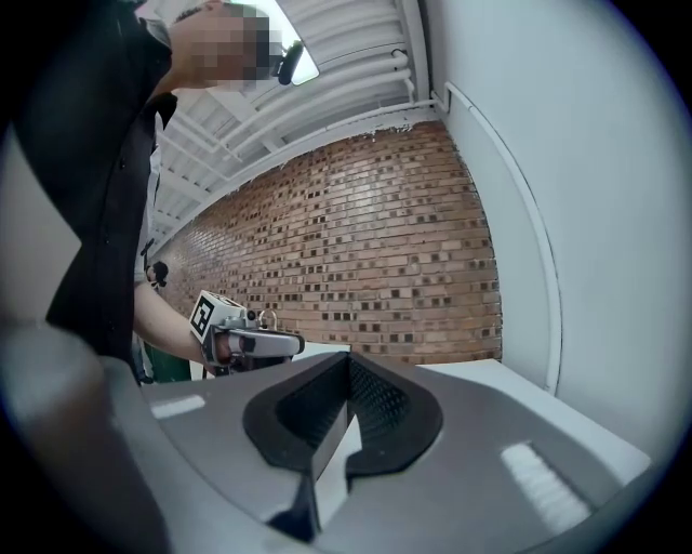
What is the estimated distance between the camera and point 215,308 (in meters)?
0.196

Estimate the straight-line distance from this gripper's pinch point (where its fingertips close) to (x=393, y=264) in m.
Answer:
0.829

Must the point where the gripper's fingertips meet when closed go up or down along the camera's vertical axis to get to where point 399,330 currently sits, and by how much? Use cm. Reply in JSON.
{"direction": "down", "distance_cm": 24.5}

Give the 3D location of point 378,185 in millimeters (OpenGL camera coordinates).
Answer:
(189, 589, -1003)

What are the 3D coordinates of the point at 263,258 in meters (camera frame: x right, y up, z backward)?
(-0.712, 0.133, -1.242)

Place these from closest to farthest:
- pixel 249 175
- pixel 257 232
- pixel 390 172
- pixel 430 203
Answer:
pixel 430 203 → pixel 390 172 → pixel 257 232 → pixel 249 175

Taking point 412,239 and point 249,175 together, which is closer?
point 412,239

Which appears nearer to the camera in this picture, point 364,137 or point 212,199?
point 364,137

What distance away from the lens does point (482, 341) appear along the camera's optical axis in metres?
0.667

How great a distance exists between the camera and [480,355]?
0.657 meters

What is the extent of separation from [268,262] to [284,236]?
243mm

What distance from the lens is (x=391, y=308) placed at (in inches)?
33.63

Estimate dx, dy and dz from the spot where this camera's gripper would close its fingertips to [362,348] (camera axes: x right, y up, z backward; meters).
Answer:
(0.075, -0.365, -0.762)

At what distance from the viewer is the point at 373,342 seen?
856 mm

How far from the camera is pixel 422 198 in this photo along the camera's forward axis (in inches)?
35.18

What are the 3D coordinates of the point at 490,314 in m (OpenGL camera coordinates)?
(0.714, -0.205, -0.676)

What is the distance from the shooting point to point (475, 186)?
0.785 metres

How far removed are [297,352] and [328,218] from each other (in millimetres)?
1022

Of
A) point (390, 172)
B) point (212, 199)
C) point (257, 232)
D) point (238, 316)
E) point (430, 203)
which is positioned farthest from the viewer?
point (212, 199)

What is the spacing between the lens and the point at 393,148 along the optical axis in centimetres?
101.9

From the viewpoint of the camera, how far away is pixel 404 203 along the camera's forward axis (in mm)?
925

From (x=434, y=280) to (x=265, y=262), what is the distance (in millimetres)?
1202

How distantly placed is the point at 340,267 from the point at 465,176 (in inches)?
38.98

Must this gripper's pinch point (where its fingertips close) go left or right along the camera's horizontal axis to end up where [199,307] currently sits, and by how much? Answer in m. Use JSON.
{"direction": "left", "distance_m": 0.226}

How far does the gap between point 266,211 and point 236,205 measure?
0.638 metres

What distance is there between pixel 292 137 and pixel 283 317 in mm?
1935

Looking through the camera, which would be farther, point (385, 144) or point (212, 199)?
point (212, 199)
